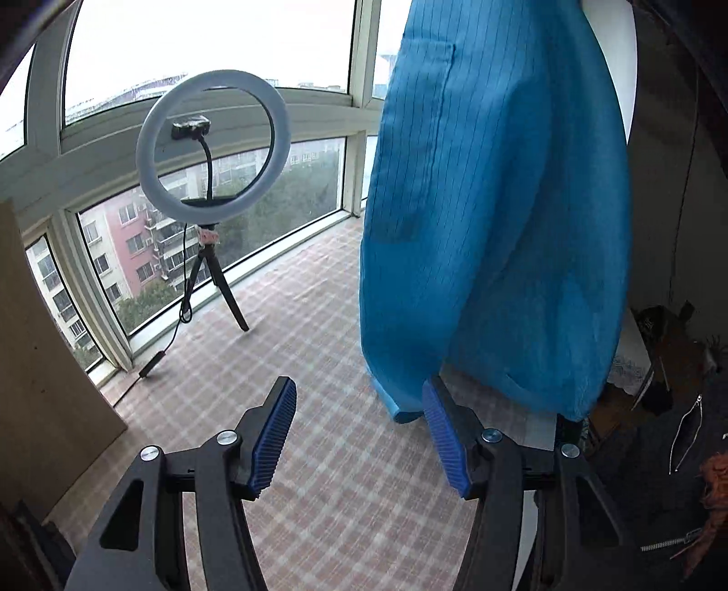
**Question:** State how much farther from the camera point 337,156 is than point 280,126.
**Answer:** Around 52.1 centimetres deeper.

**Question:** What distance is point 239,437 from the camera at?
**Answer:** Around 7.7 centimetres.

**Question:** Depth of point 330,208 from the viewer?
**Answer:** It's about 94.6 centimetres away.

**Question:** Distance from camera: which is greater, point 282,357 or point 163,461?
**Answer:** That would be point 282,357.

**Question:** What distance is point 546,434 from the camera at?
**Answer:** I'd estimate 34.5 centimetres.

